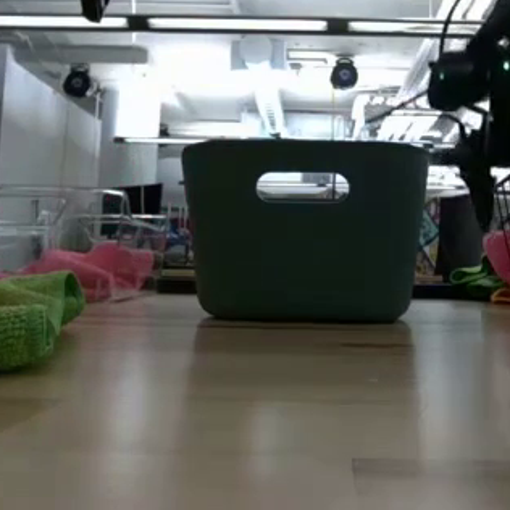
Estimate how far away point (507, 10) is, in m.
0.586
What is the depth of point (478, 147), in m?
0.645
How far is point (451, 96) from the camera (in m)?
0.656
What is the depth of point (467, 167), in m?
0.589
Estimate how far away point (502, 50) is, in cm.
64.5
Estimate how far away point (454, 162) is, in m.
0.586
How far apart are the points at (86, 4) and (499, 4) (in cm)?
46.1
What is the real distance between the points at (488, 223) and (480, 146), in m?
0.096
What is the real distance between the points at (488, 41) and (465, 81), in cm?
5.1
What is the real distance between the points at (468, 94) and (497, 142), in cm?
7.4
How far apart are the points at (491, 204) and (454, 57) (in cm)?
19.9
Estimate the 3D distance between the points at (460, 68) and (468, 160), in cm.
13.0
